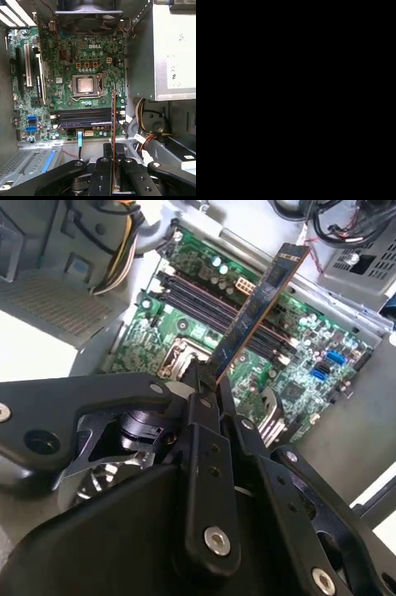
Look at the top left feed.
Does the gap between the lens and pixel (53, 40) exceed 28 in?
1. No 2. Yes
1.
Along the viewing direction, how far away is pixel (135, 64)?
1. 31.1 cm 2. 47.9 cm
1.
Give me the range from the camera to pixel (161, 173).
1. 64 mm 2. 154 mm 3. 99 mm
3.
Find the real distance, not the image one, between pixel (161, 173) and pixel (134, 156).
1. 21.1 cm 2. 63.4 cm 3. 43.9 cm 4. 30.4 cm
1.
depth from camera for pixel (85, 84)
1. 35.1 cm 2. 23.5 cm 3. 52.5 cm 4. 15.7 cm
1.
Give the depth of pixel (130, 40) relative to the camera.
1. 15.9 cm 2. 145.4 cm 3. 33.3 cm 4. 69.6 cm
3.
